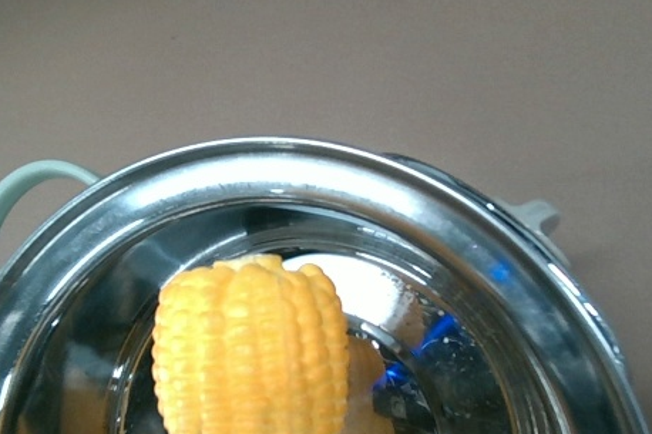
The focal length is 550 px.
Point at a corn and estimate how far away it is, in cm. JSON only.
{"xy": [252, 340], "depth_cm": 13.0}
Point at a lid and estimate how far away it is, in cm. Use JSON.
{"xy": [491, 409], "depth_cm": 20.9}
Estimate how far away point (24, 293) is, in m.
0.20
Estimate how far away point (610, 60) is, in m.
0.28
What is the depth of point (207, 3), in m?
0.34
